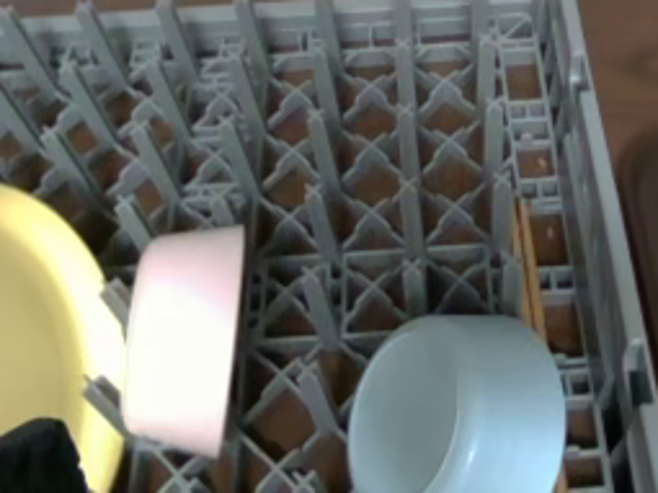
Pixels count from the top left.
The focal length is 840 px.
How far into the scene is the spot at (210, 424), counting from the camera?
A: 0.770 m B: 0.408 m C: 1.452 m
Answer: B
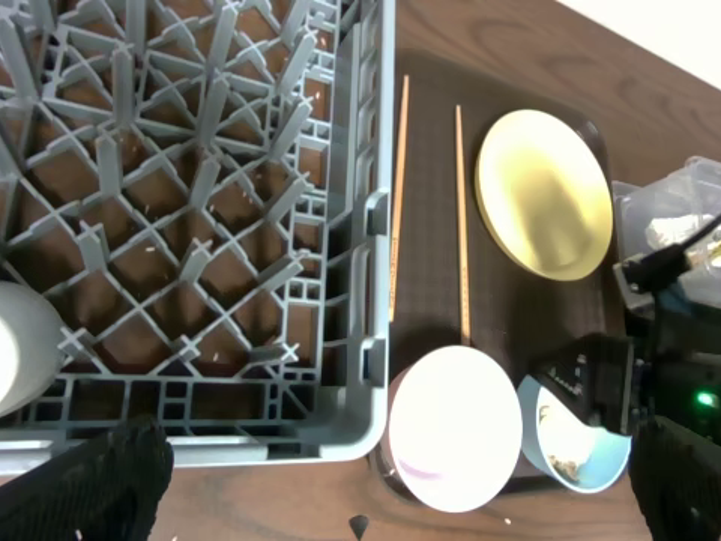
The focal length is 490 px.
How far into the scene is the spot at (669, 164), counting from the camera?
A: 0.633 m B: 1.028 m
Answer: A
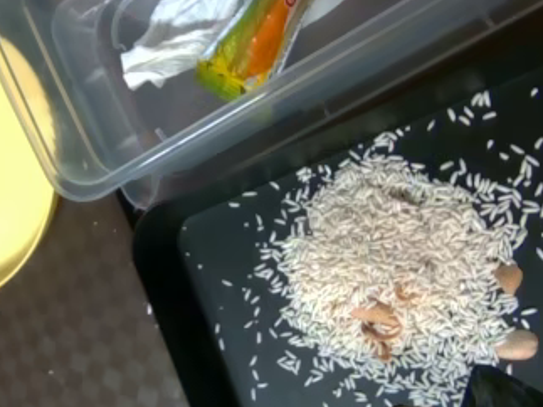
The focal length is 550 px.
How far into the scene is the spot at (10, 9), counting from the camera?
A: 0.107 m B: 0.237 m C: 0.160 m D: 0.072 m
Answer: B
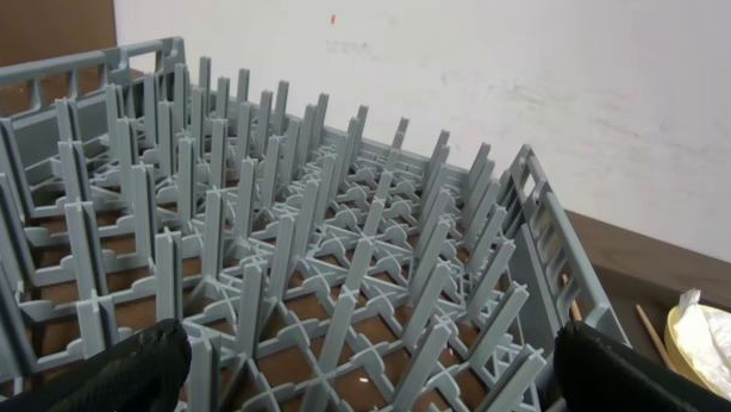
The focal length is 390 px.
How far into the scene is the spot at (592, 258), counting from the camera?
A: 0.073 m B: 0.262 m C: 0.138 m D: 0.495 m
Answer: D
